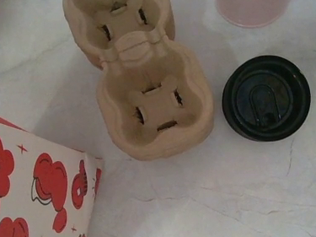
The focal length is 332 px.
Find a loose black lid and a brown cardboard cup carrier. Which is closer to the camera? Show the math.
Loose black lid: pixel (266, 98), depth ≈ 36.3 cm
Brown cardboard cup carrier: pixel (137, 62), depth ≈ 32.9 cm
Compare the depths: 32.9 < 36.3
Closer to the camera: brown cardboard cup carrier
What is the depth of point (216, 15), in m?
0.419
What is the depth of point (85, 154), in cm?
35.2
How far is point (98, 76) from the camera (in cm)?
42.6
